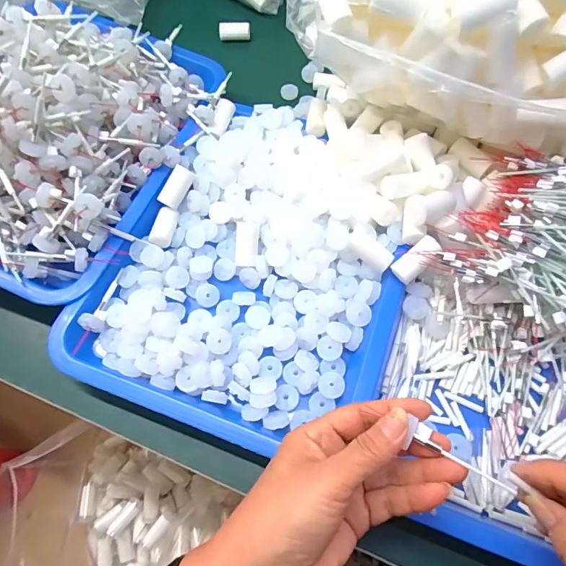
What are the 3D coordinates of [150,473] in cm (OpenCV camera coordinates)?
(-19.0, 27.3, 59.5)

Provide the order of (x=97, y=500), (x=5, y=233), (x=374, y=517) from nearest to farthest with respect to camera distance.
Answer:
(x=374, y=517) → (x=5, y=233) → (x=97, y=500)

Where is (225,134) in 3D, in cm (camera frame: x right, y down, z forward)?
(-6.0, -15.6, 43.4)

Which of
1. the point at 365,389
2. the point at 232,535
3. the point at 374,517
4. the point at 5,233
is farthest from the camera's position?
the point at 5,233

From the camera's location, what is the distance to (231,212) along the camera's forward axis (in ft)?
1.322

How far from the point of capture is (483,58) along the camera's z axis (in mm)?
312

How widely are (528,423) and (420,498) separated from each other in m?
0.137

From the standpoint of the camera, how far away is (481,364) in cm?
33.3

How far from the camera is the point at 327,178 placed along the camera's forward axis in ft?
1.271

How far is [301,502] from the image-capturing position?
21.0 cm

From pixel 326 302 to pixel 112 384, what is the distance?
0.184 meters

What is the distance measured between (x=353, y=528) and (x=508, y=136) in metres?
0.327

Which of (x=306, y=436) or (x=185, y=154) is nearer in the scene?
(x=306, y=436)

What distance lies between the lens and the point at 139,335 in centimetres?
34.5

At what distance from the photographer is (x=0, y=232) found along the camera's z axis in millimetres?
356

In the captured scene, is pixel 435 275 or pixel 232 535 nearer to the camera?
pixel 232 535

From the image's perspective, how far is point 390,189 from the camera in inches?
14.14

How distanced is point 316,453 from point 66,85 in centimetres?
34.8

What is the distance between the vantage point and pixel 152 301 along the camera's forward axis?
1.177 ft

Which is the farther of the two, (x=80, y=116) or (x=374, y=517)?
(x=80, y=116)

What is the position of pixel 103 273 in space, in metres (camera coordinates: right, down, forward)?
(-0.159, -0.008, 0.367)

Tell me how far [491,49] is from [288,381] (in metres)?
0.297

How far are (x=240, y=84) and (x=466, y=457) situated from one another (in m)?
0.530
